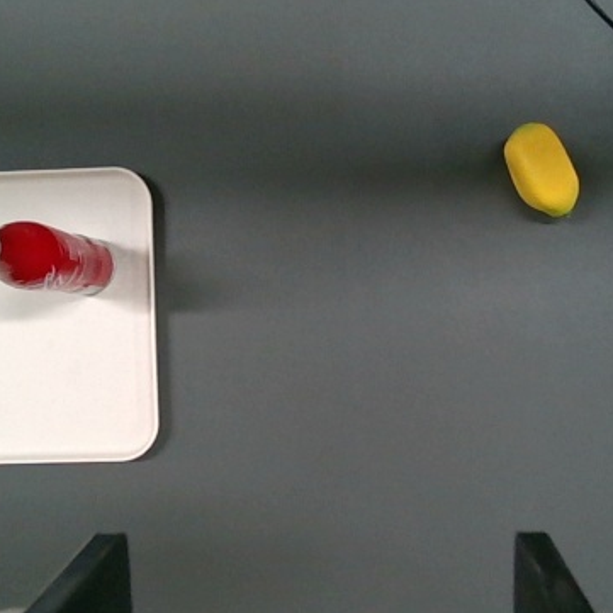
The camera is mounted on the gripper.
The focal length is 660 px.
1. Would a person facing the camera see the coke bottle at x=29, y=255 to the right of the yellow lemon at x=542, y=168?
yes
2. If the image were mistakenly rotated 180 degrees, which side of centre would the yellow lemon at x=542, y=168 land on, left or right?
left
